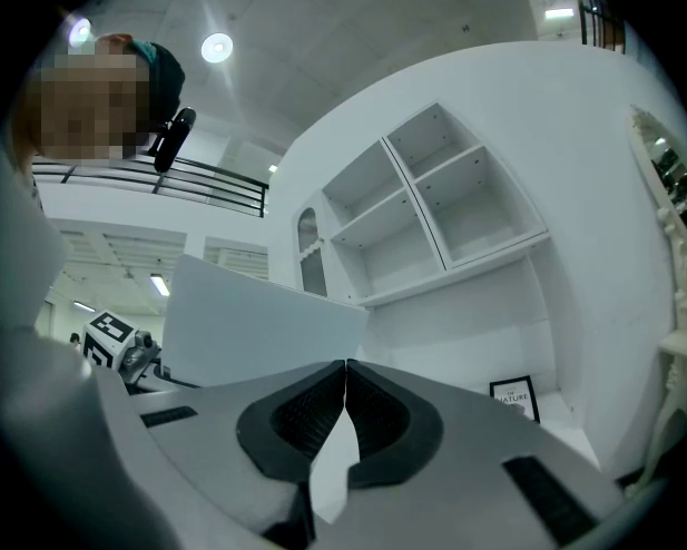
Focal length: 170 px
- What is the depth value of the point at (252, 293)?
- 18.0 cm
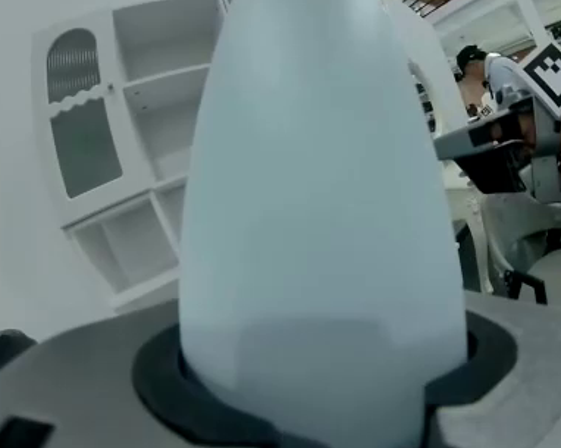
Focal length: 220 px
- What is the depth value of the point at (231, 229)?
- 6.9 cm
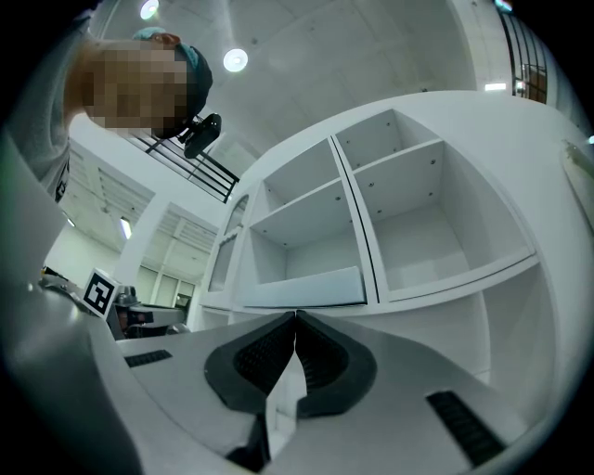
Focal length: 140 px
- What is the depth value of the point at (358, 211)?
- 28.0 cm
